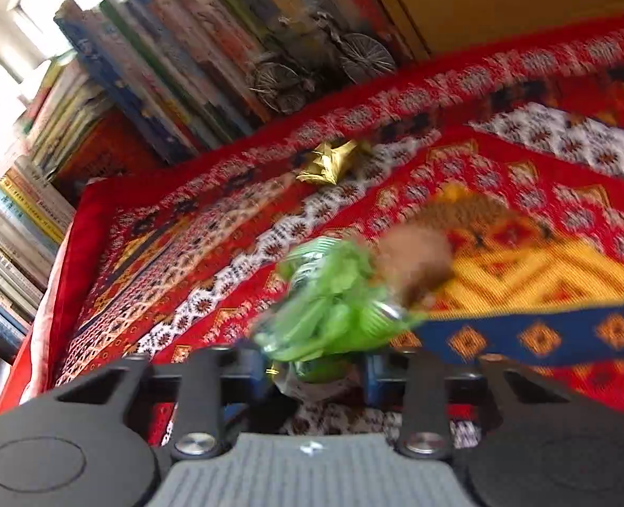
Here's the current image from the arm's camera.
[request] depth of pixel (62, 66)
I need it in centimetres. Roughly is fine.
[reply] 41 cm
[request] Estimate depth: pixel (461, 306). I need it in centimetres. Roughly is fine.
[reply] 17 cm
[request] In terms of depth, which comes first from the camera: pixel (540, 228) or pixel (440, 212)?
[reply] pixel (540, 228)
[request] Which of pixel (417, 171) or pixel (200, 11) is the shorter distance from the camera?
[reply] pixel (417, 171)
[request] Camera distance of pixel (485, 119) in centimetres? Roughly is fine.
[reply] 23 cm
[request] Estimate how far pixel (461, 306) lies from pixel (440, 212) in the physical scene. I need it in centimetres. Roughly is fine.
[reply] 6 cm
